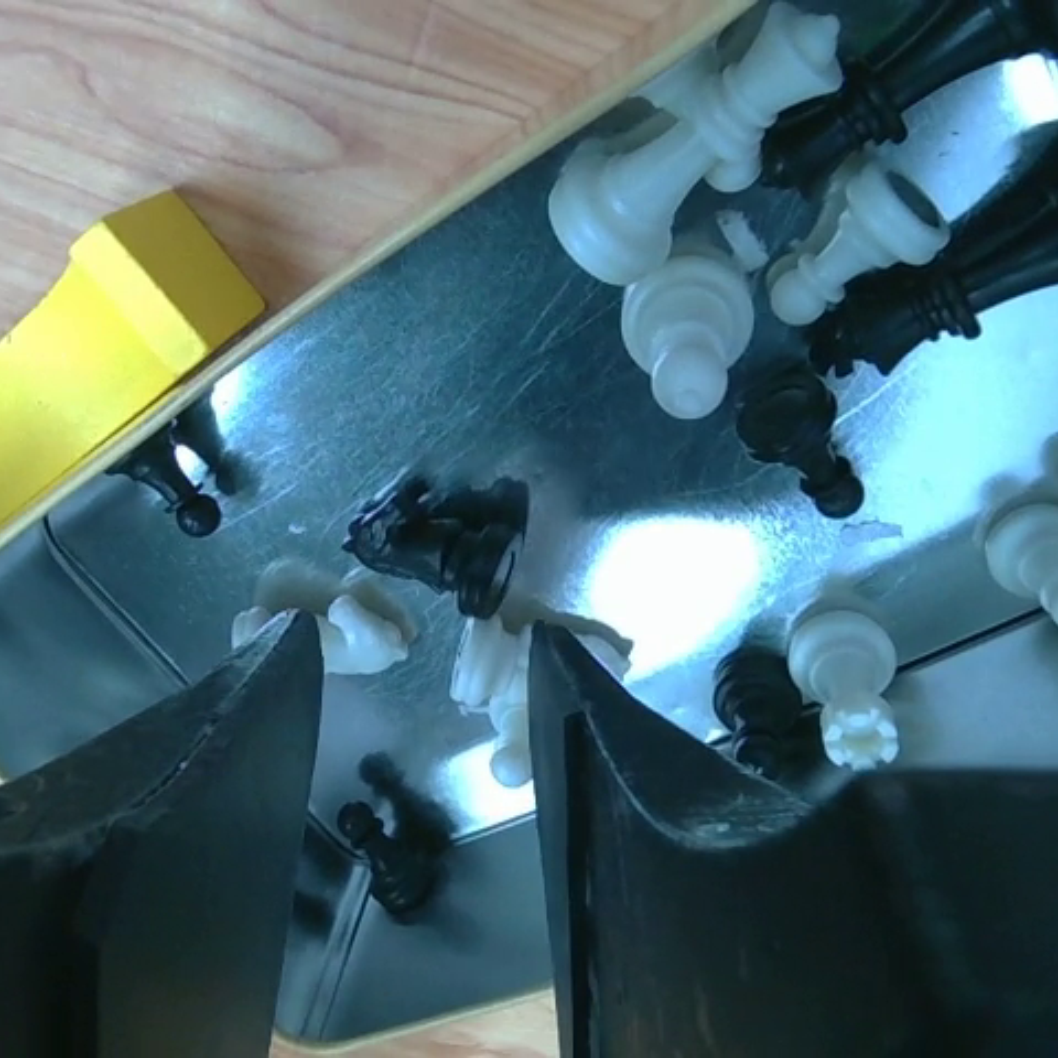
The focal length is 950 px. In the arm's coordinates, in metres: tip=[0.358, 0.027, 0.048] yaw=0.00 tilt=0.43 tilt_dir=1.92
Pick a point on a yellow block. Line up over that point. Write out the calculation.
Yellow block: pixel (153, 298)
Going straight down, the gripper lands at: (445, 568)
Offset right in the picture ~ -0.041 m
Offset up in the picture ~ 0.051 m
Picture right, in the arm's axes = (cos(yaw), sin(yaw)) = (cos(0.00), sin(0.00)) = (1.000, 0.000)
Picture up, in the arm's axes = (-sin(yaw), cos(yaw)) = (0.000, 1.000)
Move = offset right * picture right + offset up * picture up = -0.041 * (1.000, 0.000) + 0.051 * (0.000, 1.000) = (-0.041, 0.051) m
Target = tip + move = (0.358, 0.027) + (-0.041, 0.051) = (0.317, 0.078) m
Length of the move = sqrt((-0.041)**2 + 0.051**2) = 0.065 m
Lined up before moving (within 0.02 m)? 0.065 >= 0.02, so no
